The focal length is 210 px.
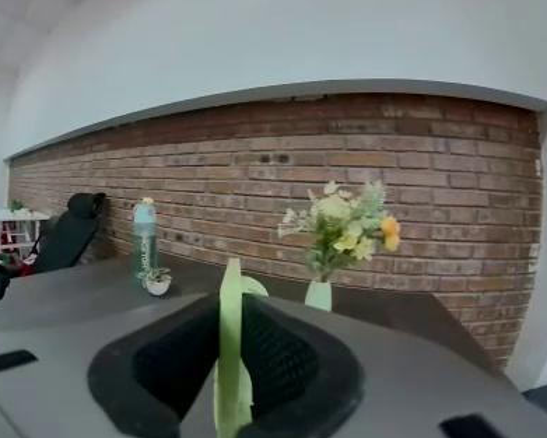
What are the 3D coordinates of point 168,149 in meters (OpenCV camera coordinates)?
(-0.501, -0.334, 0.897)

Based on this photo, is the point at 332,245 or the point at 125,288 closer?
the point at 332,245

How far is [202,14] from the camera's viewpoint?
650 millimetres

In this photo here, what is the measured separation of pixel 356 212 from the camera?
349mm

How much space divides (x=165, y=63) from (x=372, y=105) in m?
0.889

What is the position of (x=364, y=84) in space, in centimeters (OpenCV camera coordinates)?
(30.8, -41.6, 58.9)

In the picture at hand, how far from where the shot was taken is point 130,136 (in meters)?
0.957

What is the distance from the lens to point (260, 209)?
812 millimetres

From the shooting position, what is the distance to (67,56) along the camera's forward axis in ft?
3.163

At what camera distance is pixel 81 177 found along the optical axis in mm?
1110

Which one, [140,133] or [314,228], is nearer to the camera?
[314,228]

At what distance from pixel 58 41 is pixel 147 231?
2.682 metres

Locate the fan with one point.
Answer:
(227, 427)

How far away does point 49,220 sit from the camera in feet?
3.966

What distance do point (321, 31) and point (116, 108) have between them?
3.338ft

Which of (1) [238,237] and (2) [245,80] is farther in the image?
(1) [238,237]

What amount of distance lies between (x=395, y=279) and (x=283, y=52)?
2.858 ft

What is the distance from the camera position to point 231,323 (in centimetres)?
10.8
